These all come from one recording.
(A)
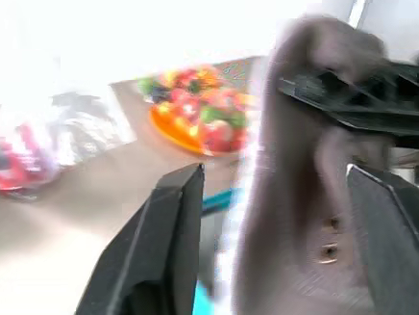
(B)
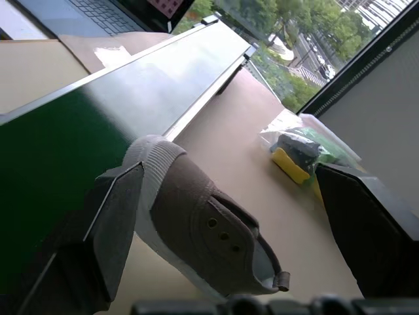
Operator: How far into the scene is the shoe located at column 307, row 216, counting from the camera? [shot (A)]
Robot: 136 mm
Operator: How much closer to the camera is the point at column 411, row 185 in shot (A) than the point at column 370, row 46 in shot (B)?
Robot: 644 mm
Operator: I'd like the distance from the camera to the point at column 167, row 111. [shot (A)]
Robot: 556 mm
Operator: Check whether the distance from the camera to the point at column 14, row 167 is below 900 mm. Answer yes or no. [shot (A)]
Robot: yes
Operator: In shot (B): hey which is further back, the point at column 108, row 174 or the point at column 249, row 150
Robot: the point at column 249, row 150
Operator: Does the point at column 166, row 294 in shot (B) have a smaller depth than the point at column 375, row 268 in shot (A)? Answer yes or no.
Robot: no
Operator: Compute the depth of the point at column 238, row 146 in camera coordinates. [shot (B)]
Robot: 396 mm
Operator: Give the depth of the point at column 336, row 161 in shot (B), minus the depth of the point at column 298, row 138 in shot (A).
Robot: 290 mm
